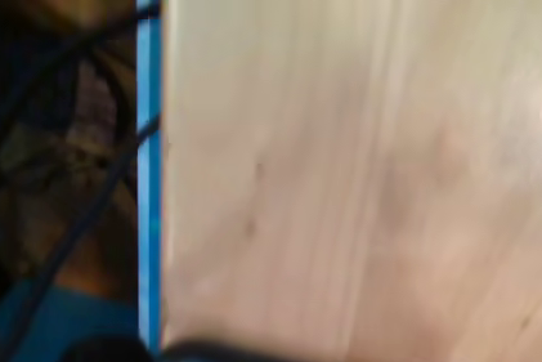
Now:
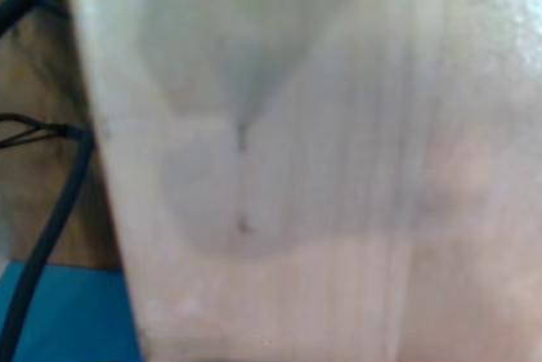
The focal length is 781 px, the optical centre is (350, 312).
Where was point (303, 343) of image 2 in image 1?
[281, 328]
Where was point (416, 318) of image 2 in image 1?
[365, 319]
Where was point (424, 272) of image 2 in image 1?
[373, 283]
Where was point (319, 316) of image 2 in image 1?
[295, 308]
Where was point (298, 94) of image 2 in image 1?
[299, 144]
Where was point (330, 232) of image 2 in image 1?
[310, 244]
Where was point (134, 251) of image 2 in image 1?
[171, 240]
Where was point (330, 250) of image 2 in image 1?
[309, 257]
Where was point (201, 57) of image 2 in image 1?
[240, 111]
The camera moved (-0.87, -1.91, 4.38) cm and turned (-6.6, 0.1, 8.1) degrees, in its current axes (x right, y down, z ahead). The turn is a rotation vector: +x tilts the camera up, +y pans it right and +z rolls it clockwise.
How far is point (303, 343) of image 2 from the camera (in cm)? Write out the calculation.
Match in image 1: (281, 328)
Lens distortion: small
Corrected for the turn = (281, 328) rotated by (6.6, -0.1, -8.1) degrees = (276, 248)
Disparity in y = 248 - 343 = -95 px
Pixels from centre = 248 - 312 = -64 px
Depth = (focal length * move down - pixels from centre * move ahead) / disparity = (781 * (-1.91) - (-64) * 4.38) / (-95) = (-1491.71 - (-280.32)) / (-95) = -1211.39 / (-95) = 12.8 cm
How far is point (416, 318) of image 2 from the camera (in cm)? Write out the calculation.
Match in image 1: (365, 319)
Lens distortion: small
Corrected for the turn = (365, 319) rotated by (6.6, -0.1, -8.1) degrees = (358, 227)
Disparity in y = 227 - 318 = -91 px
Pixels from centre = 227 - 312 = -85 px
Depth = (focal length * move down - pixels from centre * move ahead) / disparity = (781 * (-1.91) - (-85) * 4.38) / (-91) = (-1491.71 - (-372.3)) / (-91) = -1119.41 / (-91) = 12.3 cm
